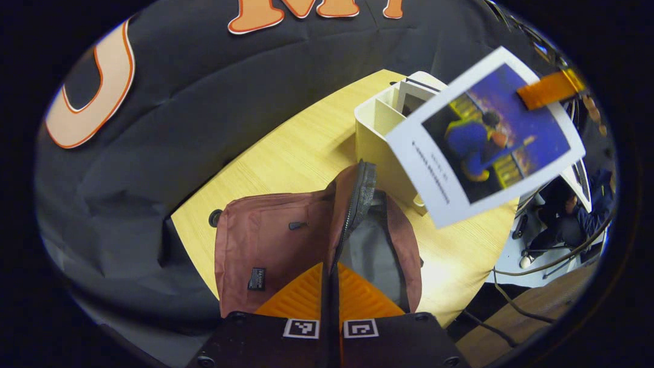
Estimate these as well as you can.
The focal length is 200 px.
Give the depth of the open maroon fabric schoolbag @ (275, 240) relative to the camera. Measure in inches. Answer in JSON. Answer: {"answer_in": 13.3}
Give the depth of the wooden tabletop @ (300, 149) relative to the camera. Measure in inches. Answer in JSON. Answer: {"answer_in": 22.1}
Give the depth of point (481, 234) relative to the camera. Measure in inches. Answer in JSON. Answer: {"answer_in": 14.7}
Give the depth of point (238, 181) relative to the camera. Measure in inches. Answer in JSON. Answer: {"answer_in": 20.5}
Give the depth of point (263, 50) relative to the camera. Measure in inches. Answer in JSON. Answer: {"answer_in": 12.5}
